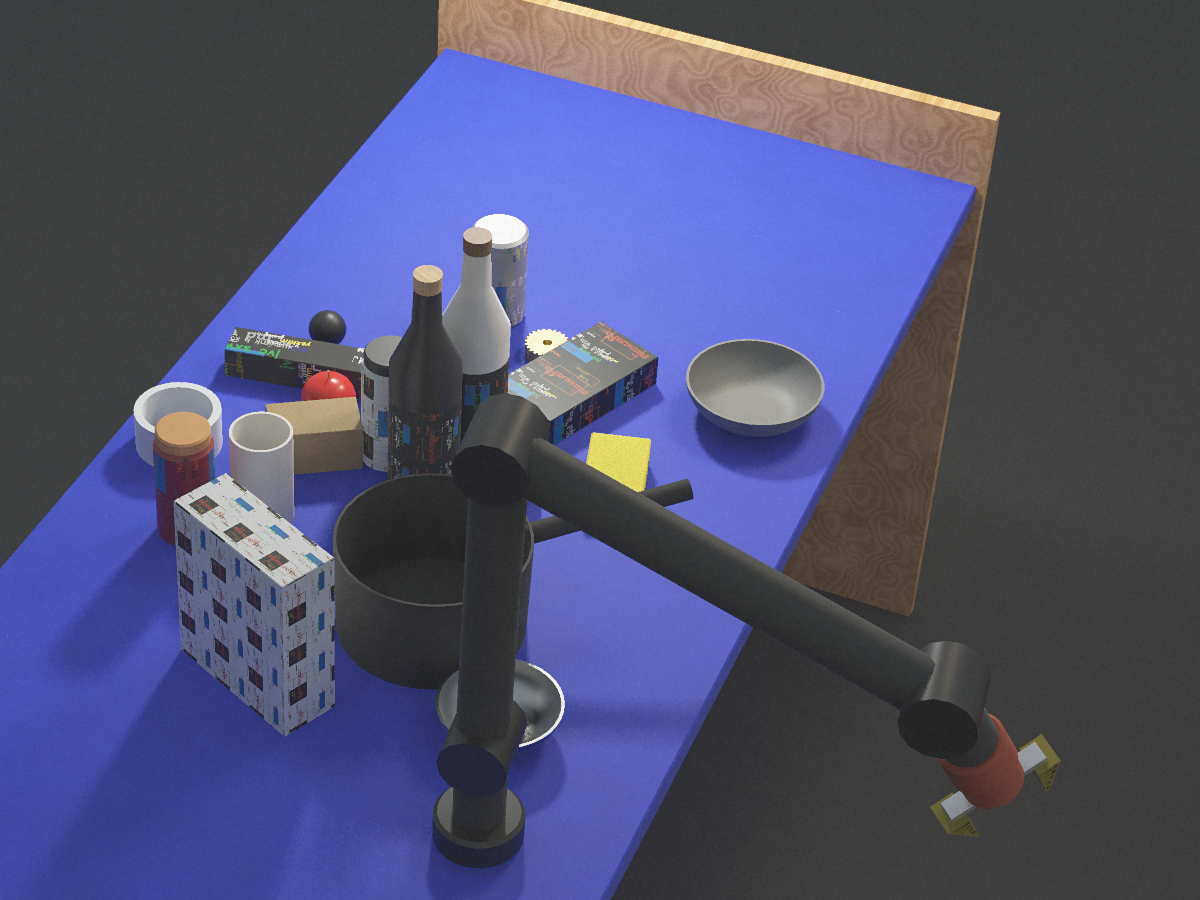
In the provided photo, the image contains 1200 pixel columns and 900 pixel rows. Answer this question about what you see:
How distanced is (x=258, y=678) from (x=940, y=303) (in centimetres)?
129.0

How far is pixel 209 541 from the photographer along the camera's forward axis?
2.682 metres

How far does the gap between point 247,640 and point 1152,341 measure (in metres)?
2.243

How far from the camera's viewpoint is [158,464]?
287.8 centimetres

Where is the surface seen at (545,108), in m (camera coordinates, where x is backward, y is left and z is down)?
(-3.631, 0.070, -0.439)

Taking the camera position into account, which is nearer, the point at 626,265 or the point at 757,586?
the point at 757,586

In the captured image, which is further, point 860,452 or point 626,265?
point 860,452

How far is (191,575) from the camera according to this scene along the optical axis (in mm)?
2740

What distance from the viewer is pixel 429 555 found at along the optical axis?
9.661 feet

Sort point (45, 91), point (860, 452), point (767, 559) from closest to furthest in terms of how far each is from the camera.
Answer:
1. point (767, 559)
2. point (860, 452)
3. point (45, 91)

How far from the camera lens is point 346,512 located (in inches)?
111.50

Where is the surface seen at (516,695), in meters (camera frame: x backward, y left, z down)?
(-2.792, 0.083, 0.243)

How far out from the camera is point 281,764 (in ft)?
8.901

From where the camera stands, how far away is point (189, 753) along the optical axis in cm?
271.7

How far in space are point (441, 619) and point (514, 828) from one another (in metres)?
0.234

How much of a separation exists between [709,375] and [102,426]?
1362 millimetres

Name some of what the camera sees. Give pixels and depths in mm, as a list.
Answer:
- box (289, 358): 3138 mm

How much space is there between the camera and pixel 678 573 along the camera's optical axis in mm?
2321
